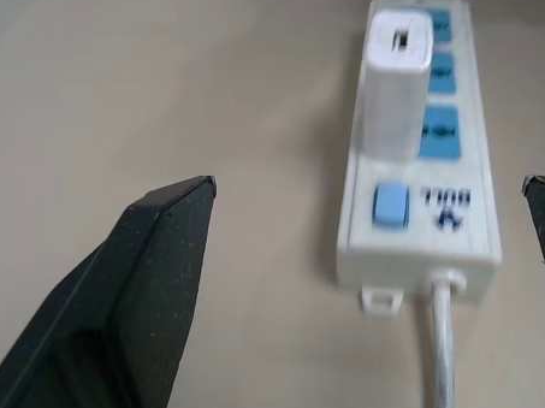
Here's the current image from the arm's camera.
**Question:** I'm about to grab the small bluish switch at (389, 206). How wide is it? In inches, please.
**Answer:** 0.4 inches

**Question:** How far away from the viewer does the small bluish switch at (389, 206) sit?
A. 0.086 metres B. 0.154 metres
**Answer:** B.

